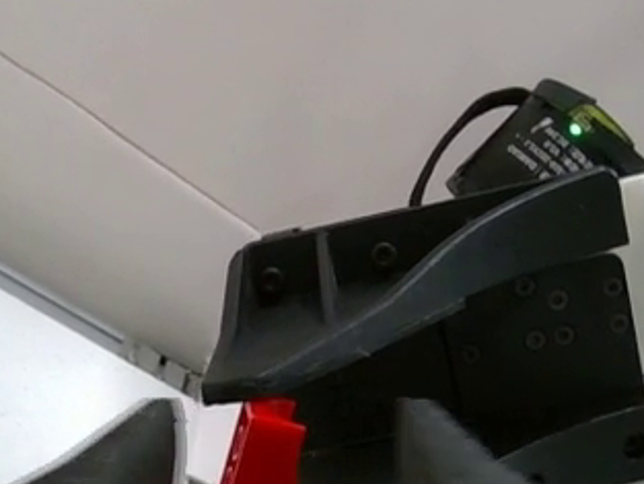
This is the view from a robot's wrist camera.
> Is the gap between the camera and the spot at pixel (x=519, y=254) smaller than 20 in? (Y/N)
Y
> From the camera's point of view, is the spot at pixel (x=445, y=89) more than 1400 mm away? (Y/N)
N
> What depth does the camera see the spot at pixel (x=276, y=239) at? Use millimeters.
It's about 217 mm away.
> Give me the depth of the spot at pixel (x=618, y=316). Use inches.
It's 8.5 in away.
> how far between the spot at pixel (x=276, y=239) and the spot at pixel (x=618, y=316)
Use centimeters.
Best guess: 9.4 cm.
